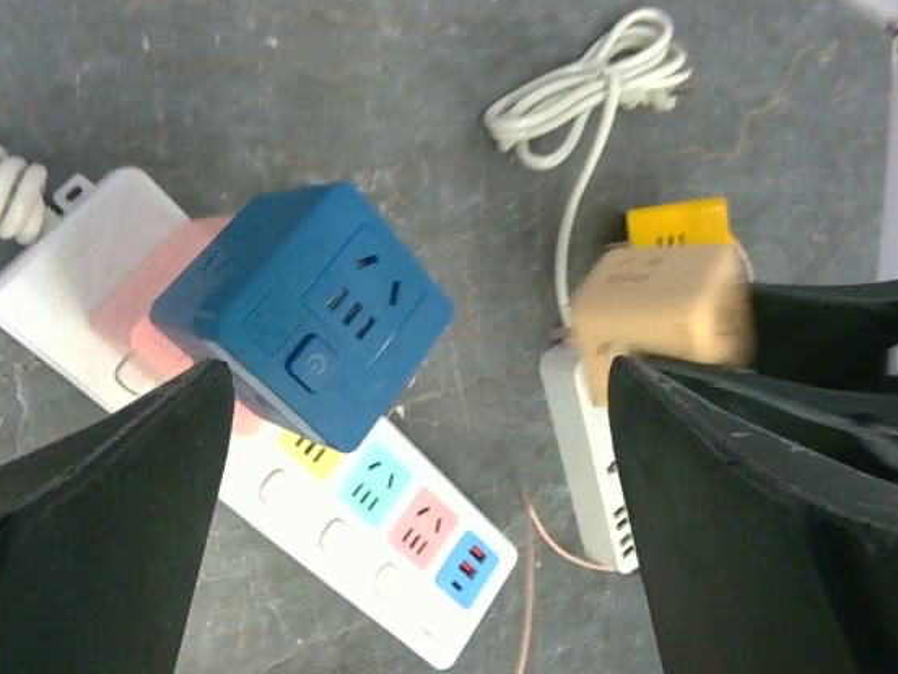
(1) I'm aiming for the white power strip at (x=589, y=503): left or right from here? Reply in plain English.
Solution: Looks like right.
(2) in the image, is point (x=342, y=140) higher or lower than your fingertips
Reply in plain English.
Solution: Point (x=342, y=140) is higher in the image.
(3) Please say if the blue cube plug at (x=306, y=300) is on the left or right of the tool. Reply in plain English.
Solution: Left for the blue cube plug at (x=306, y=300).
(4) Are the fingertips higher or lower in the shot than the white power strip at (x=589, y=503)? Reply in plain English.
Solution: The fingertips are higher in the shot.
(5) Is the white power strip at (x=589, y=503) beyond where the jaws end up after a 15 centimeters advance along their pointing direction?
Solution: No
